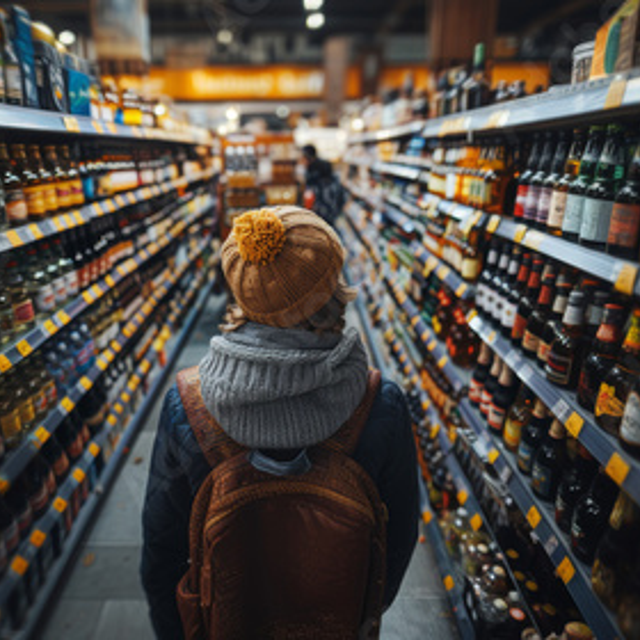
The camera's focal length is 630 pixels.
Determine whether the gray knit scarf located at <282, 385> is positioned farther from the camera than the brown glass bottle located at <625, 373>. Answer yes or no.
No.
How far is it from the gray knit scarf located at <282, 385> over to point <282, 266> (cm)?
18 centimeters.
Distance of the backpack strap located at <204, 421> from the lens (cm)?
104 centimeters.
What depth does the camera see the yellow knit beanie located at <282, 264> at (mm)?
983 millimeters.
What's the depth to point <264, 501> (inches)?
39 inches.
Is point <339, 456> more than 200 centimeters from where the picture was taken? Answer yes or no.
No.
